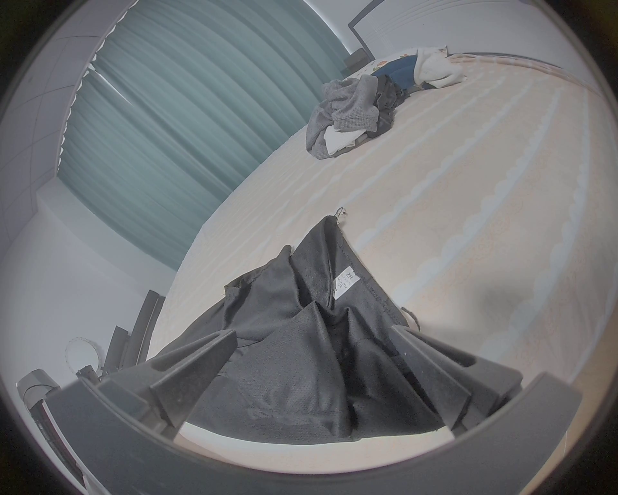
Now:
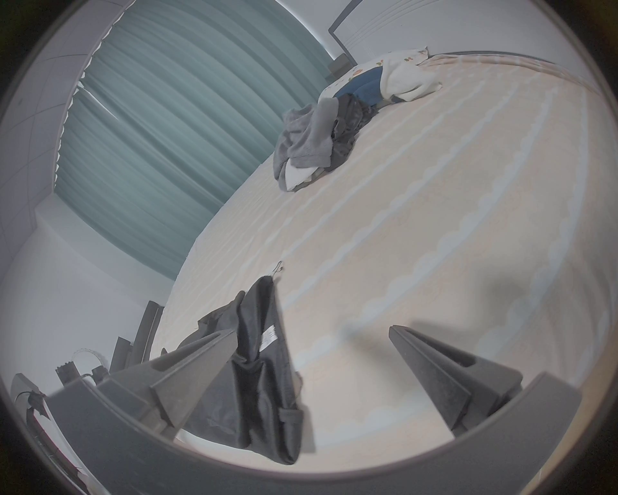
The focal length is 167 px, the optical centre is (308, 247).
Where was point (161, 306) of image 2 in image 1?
[162, 296]
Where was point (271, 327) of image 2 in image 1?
[348, 268]
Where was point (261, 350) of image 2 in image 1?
[336, 297]
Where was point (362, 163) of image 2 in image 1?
[410, 128]
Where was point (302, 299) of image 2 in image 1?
[383, 234]
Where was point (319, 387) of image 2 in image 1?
[440, 315]
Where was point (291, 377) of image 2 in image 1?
[398, 314]
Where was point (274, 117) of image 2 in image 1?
[289, 106]
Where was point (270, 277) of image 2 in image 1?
[335, 219]
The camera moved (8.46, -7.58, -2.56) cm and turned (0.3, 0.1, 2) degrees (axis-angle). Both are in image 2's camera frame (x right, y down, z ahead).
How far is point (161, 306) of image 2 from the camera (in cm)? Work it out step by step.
Match in image 1: (162, 296)
Lens distortion: too large to triangulate
Estimated depth ≈ 177.8 cm
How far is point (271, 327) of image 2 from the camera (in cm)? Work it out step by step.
Match in image 1: (348, 268)
Lens distortion: small
With the camera's turn undone = (348, 268) rotated by (-0.3, -0.1, -2) degrees = (348, 267)
Disparity in x = 348 − 271 = 77 px
Pixels from centre = 348 − 308 = 40 px
Depth = (focal length × move right − pixels from centre × move ahead) / disparity = (167 × 8.46 − 40 × (-2.56)) / 77 = (1412.82 − (-102.4)) / 77 = 1515.22 / 77 = 19.7 cm
